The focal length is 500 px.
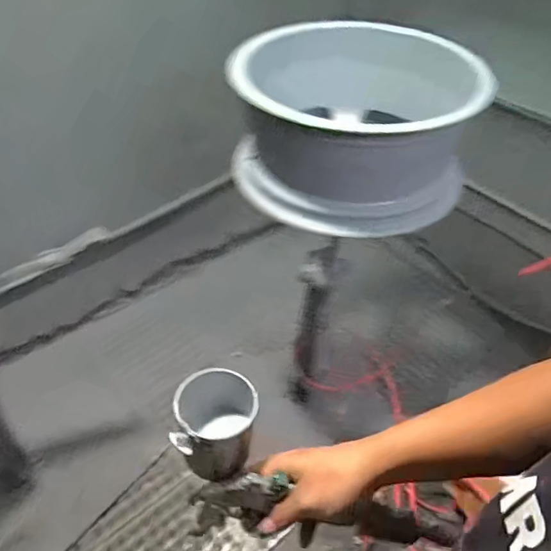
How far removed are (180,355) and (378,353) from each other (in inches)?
25.60

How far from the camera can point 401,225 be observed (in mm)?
853

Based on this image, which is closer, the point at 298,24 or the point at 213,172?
the point at 298,24

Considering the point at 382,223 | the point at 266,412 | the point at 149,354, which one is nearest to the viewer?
the point at 382,223

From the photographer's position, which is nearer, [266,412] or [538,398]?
[538,398]

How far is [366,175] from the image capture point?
2.568 feet

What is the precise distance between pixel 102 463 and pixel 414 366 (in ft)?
3.261

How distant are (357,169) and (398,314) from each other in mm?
952

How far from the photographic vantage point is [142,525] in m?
1.321

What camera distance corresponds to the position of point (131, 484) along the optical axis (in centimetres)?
139.3

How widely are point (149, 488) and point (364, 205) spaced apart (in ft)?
3.357

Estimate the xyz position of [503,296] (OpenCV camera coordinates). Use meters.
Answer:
(0.740, 0.070, 1.637)

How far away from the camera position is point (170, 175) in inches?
62.99

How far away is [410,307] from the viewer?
5.325 ft

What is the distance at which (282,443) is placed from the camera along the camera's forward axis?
1.553m

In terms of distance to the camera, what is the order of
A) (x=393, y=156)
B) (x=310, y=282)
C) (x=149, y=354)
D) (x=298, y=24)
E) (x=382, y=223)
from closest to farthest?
(x=393, y=156), (x=382, y=223), (x=298, y=24), (x=310, y=282), (x=149, y=354)

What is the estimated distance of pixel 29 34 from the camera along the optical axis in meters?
1.115

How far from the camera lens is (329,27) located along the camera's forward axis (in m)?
0.959

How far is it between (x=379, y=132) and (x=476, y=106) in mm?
169

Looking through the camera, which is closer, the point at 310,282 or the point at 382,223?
the point at 382,223

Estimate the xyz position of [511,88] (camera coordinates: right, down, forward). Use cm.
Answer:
(37.1, -29.5, 79.2)

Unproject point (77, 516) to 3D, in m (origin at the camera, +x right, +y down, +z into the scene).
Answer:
(-0.523, 0.635, 1.329)

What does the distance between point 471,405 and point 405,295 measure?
1148 millimetres
